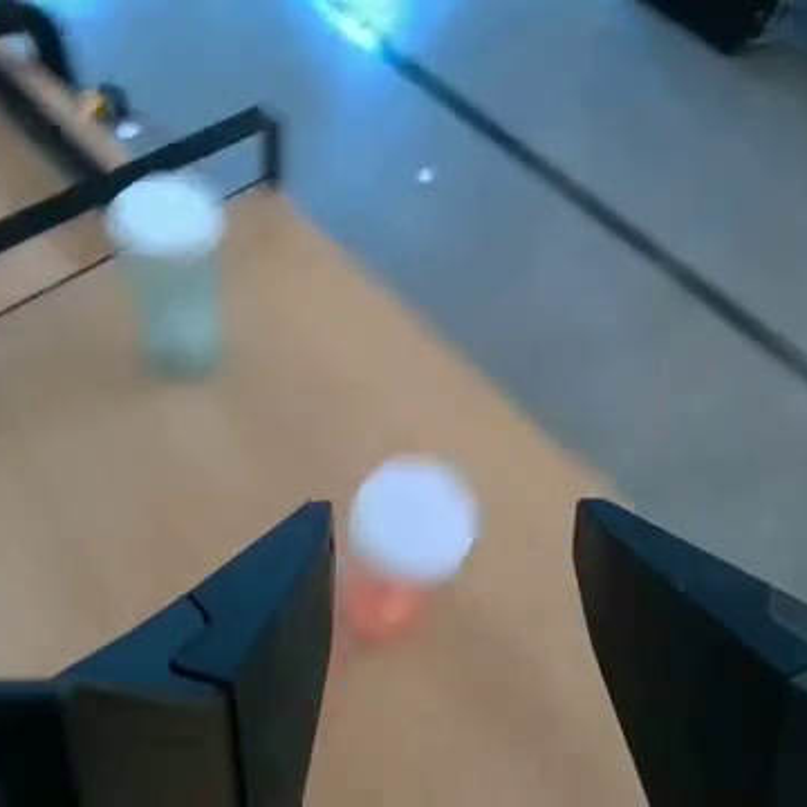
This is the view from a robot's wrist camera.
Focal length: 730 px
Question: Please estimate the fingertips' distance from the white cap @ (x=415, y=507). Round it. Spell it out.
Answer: four centimetres

